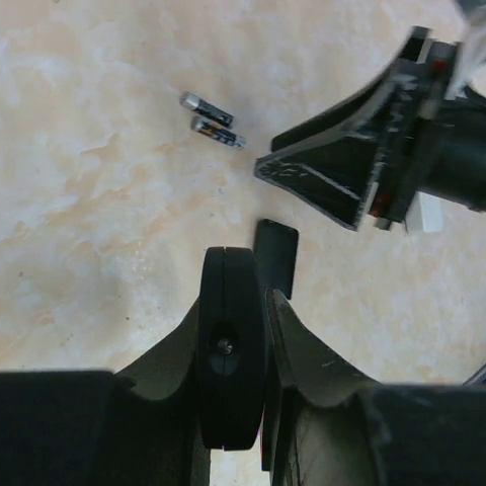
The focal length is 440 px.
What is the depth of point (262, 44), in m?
0.35
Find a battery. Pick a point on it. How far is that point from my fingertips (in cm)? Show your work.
Where the fingertips would meet: pixel (243, 300), depth: about 14.9 cm
Battery: pixel (192, 101), depth: about 30.4 cm
Forward = object depth - fingertip depth = 30.4 - 14.9 = 15.5 cm
Right of the fingertips: about -3.5 cm
Down from the fingertips: about -11.8 cm
Straight-line distance = sqrt(forward^2 + right^2 + down^2) = sqrt(15.5^2 + (-3.5)^2 + (-11.8)^2) = 19.8 cm
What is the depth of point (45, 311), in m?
0.24
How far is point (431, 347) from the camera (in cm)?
45.2
